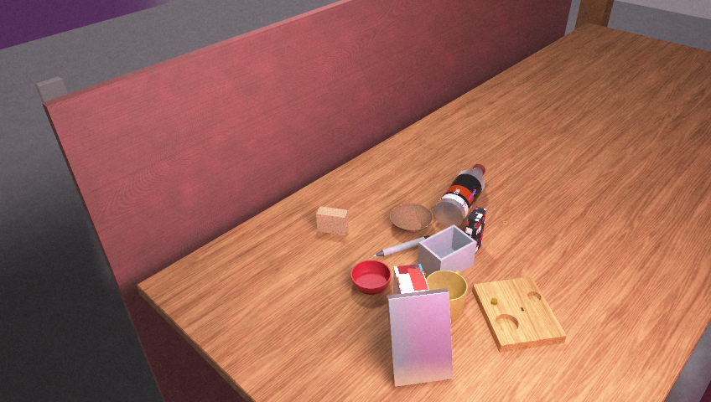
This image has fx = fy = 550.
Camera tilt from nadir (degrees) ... 53°
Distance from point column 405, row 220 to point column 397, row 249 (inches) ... 4 inches
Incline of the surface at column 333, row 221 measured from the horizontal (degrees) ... 90°
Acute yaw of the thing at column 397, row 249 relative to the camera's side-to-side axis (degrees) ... 23°
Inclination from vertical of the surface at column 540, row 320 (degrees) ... 90°
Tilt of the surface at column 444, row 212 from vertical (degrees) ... 0°
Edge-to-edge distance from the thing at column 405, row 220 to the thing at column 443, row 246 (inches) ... 2 inches
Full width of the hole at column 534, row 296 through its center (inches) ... 1 inch
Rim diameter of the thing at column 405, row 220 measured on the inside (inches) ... 4 inches
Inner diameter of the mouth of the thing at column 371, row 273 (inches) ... 3 inches
